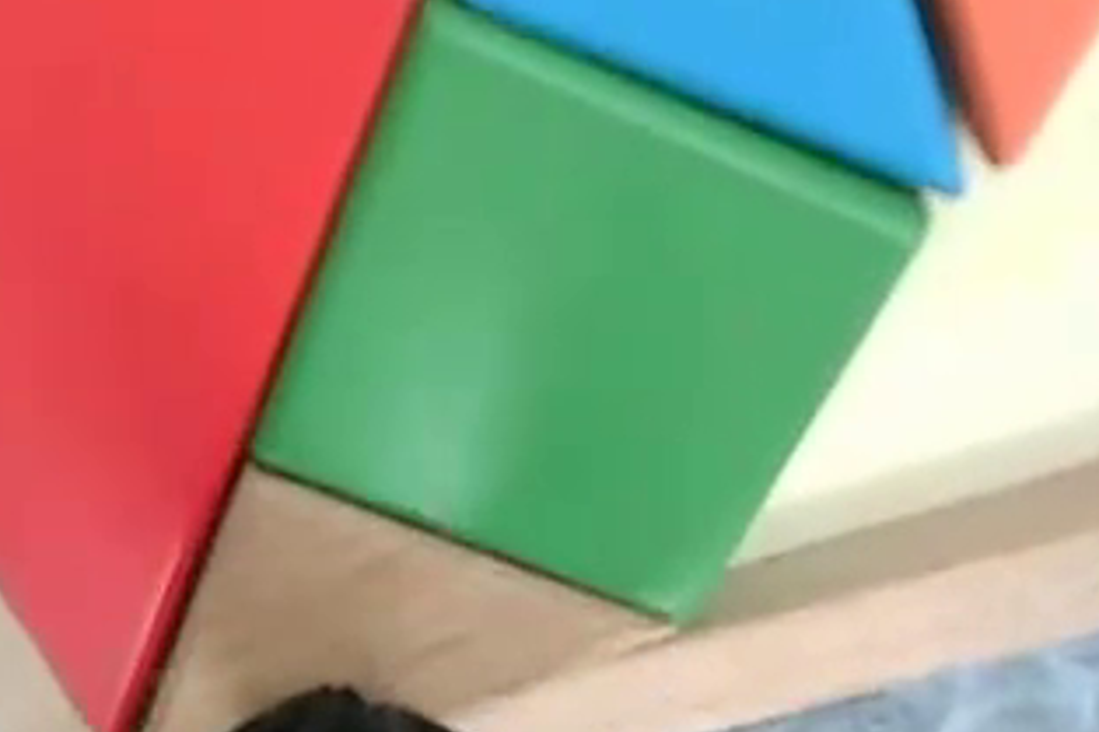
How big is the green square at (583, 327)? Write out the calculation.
Real size ≈ 3.4 cm
Edges: (337, 224), (805, 420)
Size in pixels = √((805 - 337)² + (420 - 224)²) = 507 px
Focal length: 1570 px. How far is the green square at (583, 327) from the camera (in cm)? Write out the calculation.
Distance = focal length · real size / size in pixels = 1570 · 3.4 / 507 = 10.5 cm
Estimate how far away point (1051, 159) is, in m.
0.10
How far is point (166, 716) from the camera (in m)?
0.13
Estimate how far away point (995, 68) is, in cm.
9.4
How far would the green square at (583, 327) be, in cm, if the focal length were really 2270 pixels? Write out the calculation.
Distance = focal length · real size / size in pixels = 2270 · 3.4 / 507 = 15.2 cm
